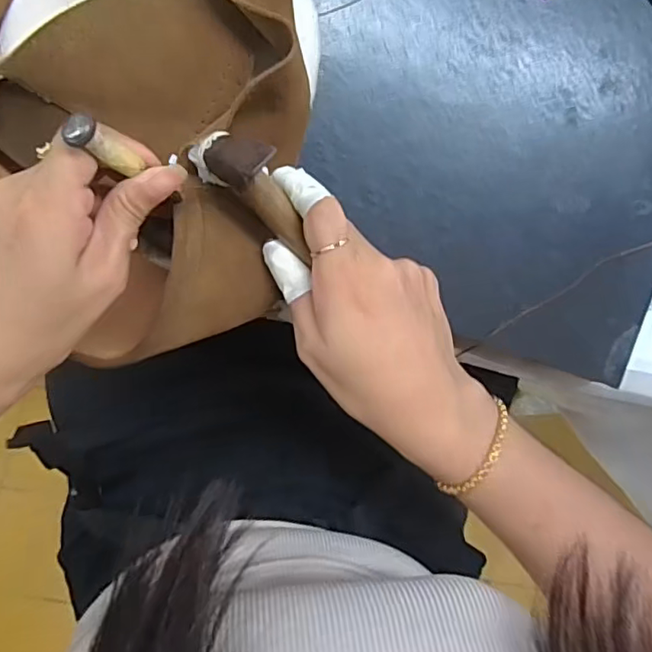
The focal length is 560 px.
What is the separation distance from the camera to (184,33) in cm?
26.6

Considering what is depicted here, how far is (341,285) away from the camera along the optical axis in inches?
10.46

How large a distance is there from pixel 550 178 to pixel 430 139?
3.22 inches

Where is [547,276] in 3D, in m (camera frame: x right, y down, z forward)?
(0.137, -0.034, 0.356)

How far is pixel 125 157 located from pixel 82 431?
35.0cm

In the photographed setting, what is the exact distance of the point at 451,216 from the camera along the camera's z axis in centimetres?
33.9

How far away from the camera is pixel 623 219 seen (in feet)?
1.17

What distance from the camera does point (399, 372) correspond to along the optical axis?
27.8 centimetres

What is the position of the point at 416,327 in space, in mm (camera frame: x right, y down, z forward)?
(43, -2, 278)

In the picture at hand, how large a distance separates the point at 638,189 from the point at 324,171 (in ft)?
0.66

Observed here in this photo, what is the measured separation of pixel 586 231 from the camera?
1.165ft

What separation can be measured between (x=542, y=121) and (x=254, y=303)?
8.26 inches

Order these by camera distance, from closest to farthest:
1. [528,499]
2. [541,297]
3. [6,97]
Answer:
[6,97] < [528,499] < [541,297]

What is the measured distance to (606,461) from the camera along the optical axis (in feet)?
2.06

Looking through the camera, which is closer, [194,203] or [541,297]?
[194,203]

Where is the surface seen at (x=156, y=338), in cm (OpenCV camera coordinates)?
(-8.5, 0.4, 28.1)

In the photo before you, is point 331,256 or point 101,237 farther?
point 331,256

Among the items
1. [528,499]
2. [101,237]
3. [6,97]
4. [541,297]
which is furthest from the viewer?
[541,297]

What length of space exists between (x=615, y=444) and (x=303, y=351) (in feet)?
1.45

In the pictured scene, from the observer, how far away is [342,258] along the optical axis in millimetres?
264

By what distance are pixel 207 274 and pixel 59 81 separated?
0.386ft

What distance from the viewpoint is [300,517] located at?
399 millimetres
